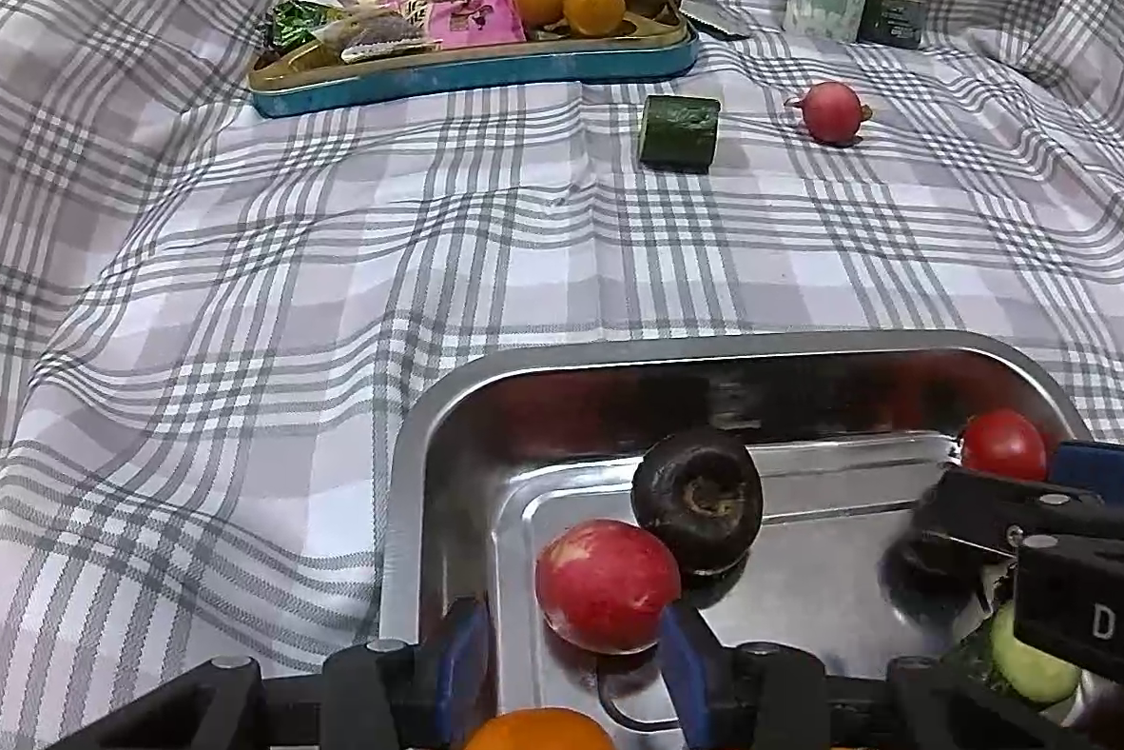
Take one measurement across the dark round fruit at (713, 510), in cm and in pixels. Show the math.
Actual size ≈ 4.4 cm
Edges: (656, 444), (748, 550)
Size in pixels = √((748 − 656)² + (550 − 444)²) = 140 px
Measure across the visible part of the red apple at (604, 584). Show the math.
Actual size ≈ 3.8 cm
Edges: (573, 647), (634, 525)
Size in pixels = √((634 − 573)² + (647 − 525)²) = 136 px
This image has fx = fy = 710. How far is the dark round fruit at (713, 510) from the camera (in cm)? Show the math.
Distance from the camera = focal length × actual size ÷ size in pixels = 710 × 4.4 ÷ 140 = 22.3 cm
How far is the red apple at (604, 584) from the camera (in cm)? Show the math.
Distance from the camera = focal length × actual size ÷ size in pixels = 710 × 3.8 ÷ 136 = 19.8 cm
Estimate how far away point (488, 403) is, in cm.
23.9
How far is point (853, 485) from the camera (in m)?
0.247
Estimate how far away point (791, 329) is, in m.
0.269
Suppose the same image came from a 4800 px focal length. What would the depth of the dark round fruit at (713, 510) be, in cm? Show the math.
Distance from the camera = focal length × actual size ÷ size in pixels = 4800 × 4.4 ÷ 140 = 150.9 cm
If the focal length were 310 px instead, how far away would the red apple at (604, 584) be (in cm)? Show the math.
Distance from the camera = focal length × actual size ÷ size in pixels = 310 × 3.8 ÷ 136 = 8.7 cm
